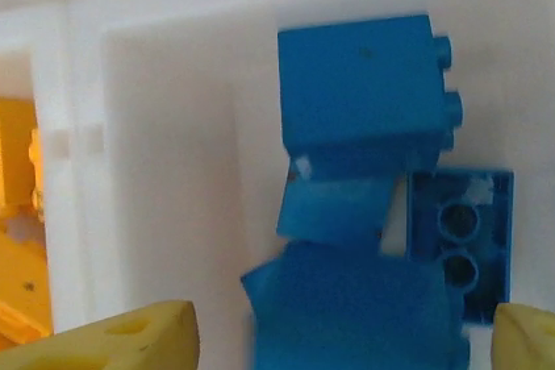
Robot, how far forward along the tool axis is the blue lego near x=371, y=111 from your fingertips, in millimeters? 41 mm
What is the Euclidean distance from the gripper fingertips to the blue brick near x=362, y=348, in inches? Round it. 1 in
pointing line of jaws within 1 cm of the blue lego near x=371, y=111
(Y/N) N
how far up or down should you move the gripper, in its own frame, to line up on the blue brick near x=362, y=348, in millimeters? down 21 mm
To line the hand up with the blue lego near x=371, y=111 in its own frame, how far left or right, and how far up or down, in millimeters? right 6 mm, up 25 mm
